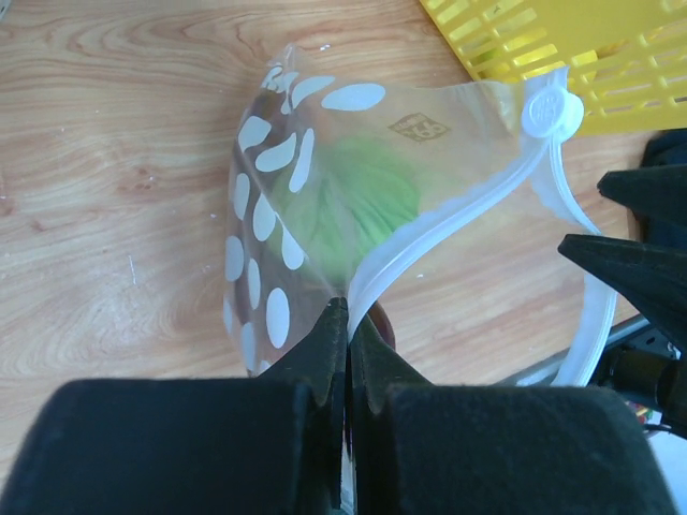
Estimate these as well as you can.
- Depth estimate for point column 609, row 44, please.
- 0.269 meters
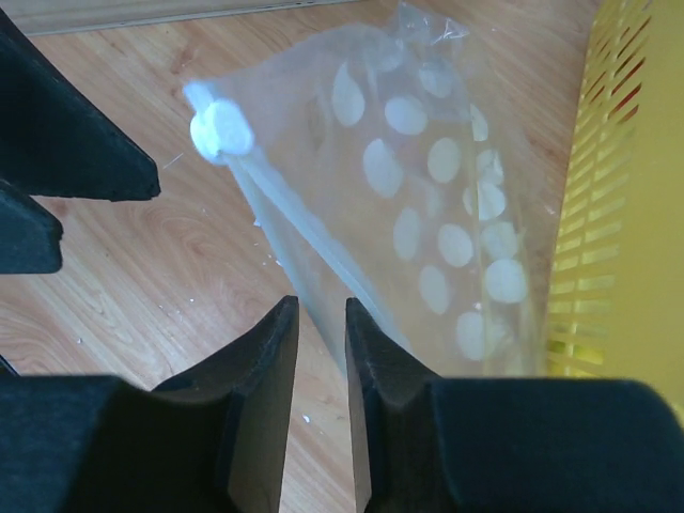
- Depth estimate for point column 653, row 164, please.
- 0.218 meters
